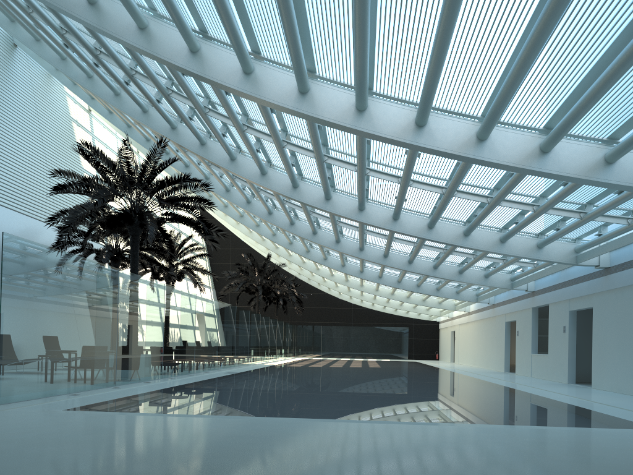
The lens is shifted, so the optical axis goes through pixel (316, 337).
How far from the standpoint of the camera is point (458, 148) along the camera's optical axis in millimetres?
8266

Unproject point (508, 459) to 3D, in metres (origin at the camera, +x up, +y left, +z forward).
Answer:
(-1.13, -1.77, 4.97)

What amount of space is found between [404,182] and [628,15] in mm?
5905

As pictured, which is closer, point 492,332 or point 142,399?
point 142,399

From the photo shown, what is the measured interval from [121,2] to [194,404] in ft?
20.8

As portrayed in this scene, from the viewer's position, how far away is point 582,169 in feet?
26.6

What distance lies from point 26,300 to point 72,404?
187 cm

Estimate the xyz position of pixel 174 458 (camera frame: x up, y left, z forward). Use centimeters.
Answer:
(-106, 125, 472)

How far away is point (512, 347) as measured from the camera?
38313 millimetres

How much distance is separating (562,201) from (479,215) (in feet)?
5.82

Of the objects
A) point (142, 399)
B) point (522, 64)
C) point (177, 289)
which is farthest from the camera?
point (177, 289)

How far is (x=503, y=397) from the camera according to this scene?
1198 cm

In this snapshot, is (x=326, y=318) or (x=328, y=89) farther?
(x=326, y=318)

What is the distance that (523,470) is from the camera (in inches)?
178

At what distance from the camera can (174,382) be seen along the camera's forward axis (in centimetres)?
1405

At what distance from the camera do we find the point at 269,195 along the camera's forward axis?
1796 centimetres

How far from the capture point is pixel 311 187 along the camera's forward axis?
14.7 meters

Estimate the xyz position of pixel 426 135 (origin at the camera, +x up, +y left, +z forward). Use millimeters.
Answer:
(3113, -1691, 8307)

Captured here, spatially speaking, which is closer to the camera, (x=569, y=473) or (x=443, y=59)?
(x=569, y=473)

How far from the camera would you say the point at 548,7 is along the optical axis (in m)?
5.10

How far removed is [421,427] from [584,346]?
13.2 meters

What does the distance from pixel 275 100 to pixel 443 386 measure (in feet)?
30.6

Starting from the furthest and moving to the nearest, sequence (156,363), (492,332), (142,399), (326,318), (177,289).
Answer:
(326,318)
(492,332)
(177,289)
(156,363)
(142,399)
